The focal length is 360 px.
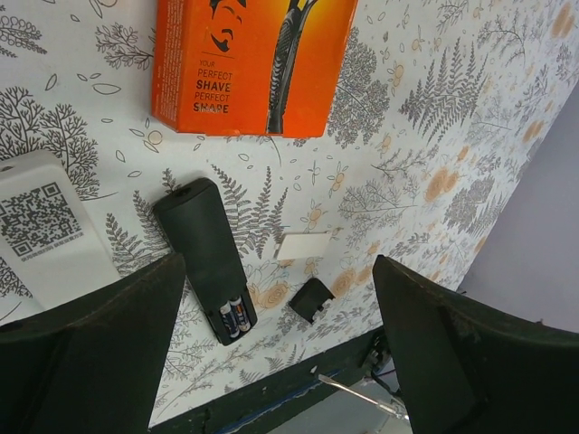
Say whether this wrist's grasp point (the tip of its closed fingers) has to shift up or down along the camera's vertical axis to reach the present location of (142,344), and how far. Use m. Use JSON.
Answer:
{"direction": "down", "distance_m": 0.019}

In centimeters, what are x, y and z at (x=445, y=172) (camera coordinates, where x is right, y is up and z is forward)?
(20.0, 5.9, 43.3)

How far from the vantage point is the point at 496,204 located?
655mm

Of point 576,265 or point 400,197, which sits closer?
point 400,197

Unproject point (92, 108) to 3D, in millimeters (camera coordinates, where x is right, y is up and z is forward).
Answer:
(-83, 49, 154)

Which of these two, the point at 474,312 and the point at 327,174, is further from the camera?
the point at 327,174

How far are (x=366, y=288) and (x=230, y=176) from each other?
11.26 inches

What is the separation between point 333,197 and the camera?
0.995ft

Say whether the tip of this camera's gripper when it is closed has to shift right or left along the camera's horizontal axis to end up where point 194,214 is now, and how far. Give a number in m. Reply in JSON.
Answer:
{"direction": "left", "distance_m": 0.048}

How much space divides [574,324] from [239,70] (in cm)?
81.6

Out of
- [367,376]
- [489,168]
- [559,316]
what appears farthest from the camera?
[559,316]

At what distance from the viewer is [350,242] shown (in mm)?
360

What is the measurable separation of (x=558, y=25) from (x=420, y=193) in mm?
288

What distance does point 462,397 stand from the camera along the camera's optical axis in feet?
0.251

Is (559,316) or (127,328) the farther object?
(559,316)

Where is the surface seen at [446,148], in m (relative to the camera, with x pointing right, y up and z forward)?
(0.187, 0.081, 0.401)

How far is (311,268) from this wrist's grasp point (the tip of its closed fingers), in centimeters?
19.0

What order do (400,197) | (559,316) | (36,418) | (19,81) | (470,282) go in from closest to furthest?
(36,418), (19,81), (400,197), (559,316), (470,282)

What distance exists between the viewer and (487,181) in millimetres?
554

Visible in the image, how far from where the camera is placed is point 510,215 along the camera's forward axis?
73.3 cm

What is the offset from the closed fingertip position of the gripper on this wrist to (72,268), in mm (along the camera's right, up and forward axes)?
(-94, -4, 10)

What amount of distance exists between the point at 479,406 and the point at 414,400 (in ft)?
0.122

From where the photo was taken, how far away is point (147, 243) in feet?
0.673

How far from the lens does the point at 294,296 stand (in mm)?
340

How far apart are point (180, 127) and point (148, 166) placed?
38 mm

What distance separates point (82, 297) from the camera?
3.79 inches

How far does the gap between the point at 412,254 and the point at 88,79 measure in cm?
45.0
